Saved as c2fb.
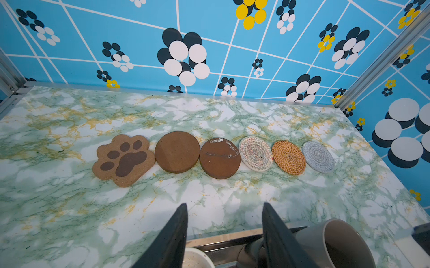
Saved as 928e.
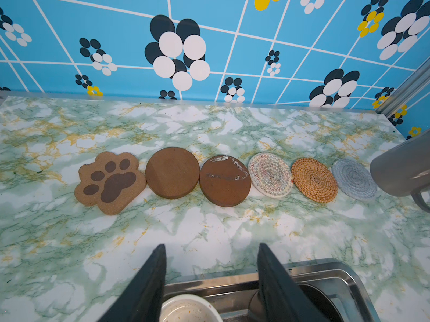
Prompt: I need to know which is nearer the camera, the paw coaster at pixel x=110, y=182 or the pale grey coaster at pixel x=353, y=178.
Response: the paw coaster

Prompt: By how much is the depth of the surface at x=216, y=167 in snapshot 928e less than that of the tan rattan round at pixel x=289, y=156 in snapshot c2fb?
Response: 62 mm

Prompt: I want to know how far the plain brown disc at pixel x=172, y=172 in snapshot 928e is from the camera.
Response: 365 mm

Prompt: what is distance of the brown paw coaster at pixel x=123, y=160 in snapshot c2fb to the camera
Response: 339 mm

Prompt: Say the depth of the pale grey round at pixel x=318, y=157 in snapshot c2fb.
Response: 474 mm

